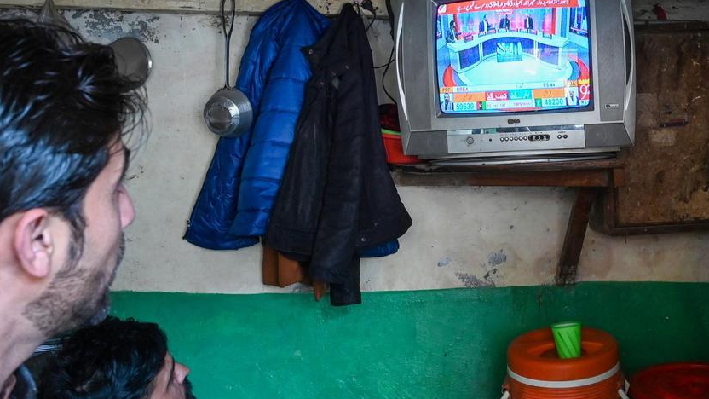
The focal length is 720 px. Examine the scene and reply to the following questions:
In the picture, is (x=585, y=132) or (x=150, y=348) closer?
(x=150, y=348)

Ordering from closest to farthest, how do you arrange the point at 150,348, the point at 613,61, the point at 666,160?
1. the point at 150,348
2. the point at 613,61
3. the point at 666,160

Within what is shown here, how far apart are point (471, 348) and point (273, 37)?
153 centimetres

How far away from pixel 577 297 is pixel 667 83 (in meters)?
0.95

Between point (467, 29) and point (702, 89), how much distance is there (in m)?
1.07

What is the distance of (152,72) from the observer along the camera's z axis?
2996 millimetres

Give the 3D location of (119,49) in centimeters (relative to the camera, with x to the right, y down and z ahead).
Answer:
(-93, -60, 292)

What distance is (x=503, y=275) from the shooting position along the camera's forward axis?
10.0ft

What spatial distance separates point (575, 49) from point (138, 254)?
1.92 metres

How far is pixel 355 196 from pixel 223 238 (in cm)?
63

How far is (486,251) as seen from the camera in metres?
3.06

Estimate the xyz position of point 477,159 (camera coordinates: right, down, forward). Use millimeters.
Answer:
(435, -142, 2546)

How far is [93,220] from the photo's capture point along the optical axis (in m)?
0.96

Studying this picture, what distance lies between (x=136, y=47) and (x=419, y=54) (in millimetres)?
1178

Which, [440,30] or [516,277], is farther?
[516,277]

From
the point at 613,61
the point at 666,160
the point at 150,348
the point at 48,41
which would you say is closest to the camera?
the point at 48,41

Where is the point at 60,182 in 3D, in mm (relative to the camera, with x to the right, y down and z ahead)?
(-354, -21, 886)

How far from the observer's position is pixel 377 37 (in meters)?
2.96

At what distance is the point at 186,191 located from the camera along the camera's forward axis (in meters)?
3.03

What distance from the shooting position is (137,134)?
9.21ft

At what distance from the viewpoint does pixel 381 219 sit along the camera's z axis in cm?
268

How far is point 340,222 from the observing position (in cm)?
262

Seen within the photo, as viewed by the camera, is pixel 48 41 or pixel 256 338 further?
pixel 256 338
